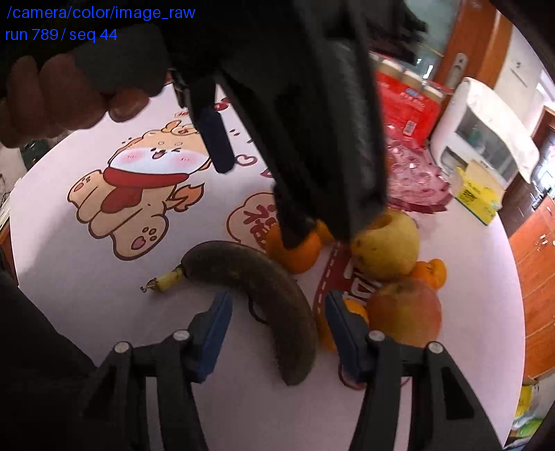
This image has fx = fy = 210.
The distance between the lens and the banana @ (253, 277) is 147 mm.
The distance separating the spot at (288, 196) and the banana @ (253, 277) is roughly 83 mm.
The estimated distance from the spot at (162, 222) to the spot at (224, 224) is 66 mm.
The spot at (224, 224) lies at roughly 205 mm from the camera.
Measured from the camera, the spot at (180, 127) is 308 mm away.
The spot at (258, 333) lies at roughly 152 mm from the camera.
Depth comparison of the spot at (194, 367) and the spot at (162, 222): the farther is the spot at (162, 222).
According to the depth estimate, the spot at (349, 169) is 46 mm from the camera.
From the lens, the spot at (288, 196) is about 80 mm away.
